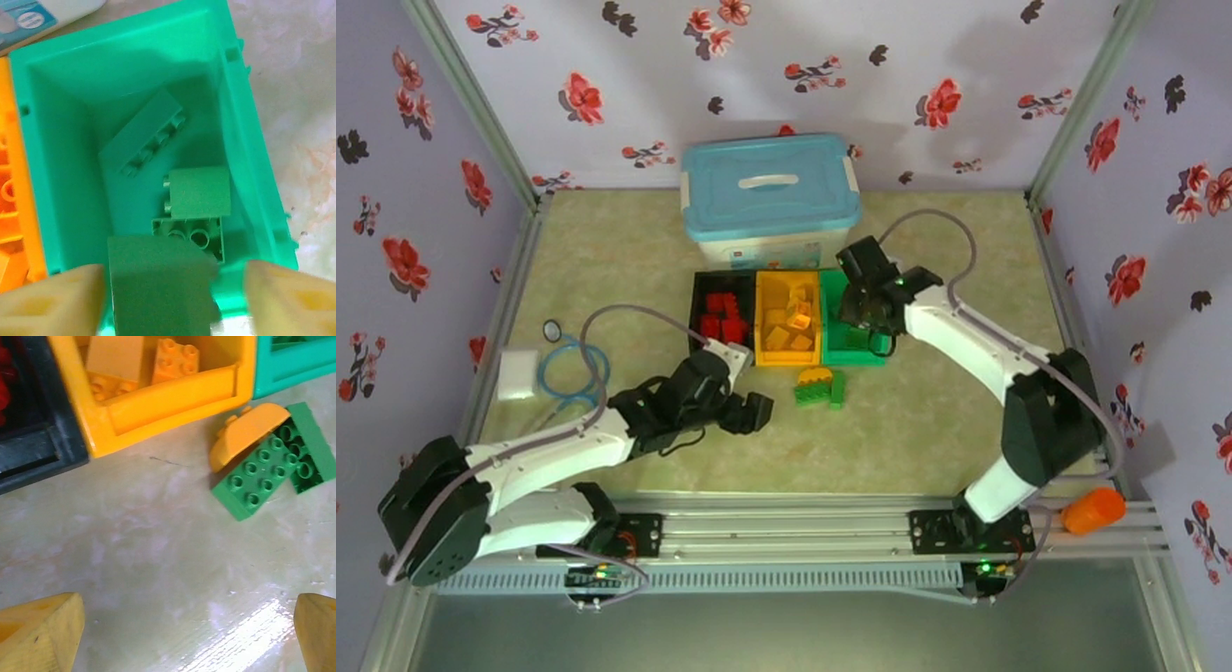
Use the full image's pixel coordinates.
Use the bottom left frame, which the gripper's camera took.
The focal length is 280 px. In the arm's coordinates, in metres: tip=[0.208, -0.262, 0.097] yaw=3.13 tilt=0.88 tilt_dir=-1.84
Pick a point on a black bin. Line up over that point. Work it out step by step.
Black bin: at (24, 455)
Spot straight below the gripper: (150, 593)
Gap right in the picture ≈ -0.072 m
Gap up in the picture ≈ 0.062 m
Picture right, in the arm's axes = (cos(yaw), sin(yaw)) = (cos(3.13), sin(3.13)) = (-1.000, 0.012)
Picture up, in the arm's axes = (-sin(yaw), cos(yaw)) = (-0.012, -1.000)
Move = gap right * picture right + gap up * picture up = -0.072 * (-1.000, 0.012) + 0.062 * (-0.012, -1.000) = (0.071, -0.063) m
Target = tip + move = (0.208, -0.262) + (0.071, -0.063) = (0.279, -0.325) m
Length of the move = sqrt(0.071^2 + (-0.063)^2) = 0.095 m
Lined up before the move (within 0.02 m)? 0.095 >= 0.02, so no
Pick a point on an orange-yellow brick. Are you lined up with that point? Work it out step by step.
Orange-yellow brick: at (245, 434)
Spot straight below the gripper: (150, 593)
Gap right in the picture ≈ 0.053 m
Gap up in the picture ≈ 0.103 m
Picture right, in the arm's axes = (cos(yaw), sin(yaw)) = (cos(3.13), sin(3.13)) = (-1.000, 0.012)
Picture up, in the arm's axes = (-sin(yaw), cos(yaw)) = (-0.012, -1.000)
Move = gap right * picture right + gap up * picture up = 0.053 * (-1.000, 0.012) + 0.103 * (-0.012, -1.000) = (-0.054, -0.102) m
Target = tip + move = (0.208, -0.262) + (-0.054, -0.102) = (0.154, -0.364) m
Length of the move = sqrt((-0.054)^2 + (-0.102)^2) = 0.115 m
Lined up (within 0.02 m)? 0.115 >= 0.02, so no
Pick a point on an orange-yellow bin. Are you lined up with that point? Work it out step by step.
Orange-yellow bin: at (165, 402)
Spot straight below the gripper: (150, 593)
Gap right in the picture ≈ -0.004 m
Gap up in the picture ≈ 0.106 m
Picture right, in the arm's axes = (cos(yaw), sin(yaw)) = (cos(3.13), sin(3.13)) = (-1.000, 0.012)
Picture up, in the arm's axes = (-sin(yaw), cos(yaw)) = (-0.012, -1.000)
Move = gap right * picture right + gap up * picture up = -0.004 * (-1.000, 0.012) + 0.106 * (-0.012, -1.000) = (0.003, -0.106) m
Target = tip + move = (0.208, -0.262) + (0.003, -0.106) = (0.211, -0.368) m
Length of the move = sqrt(0.003^2 + (-0.106)^2) = 0.106 m
Lined up (within 0.02 m)? 0.106 >= 0.02, so no
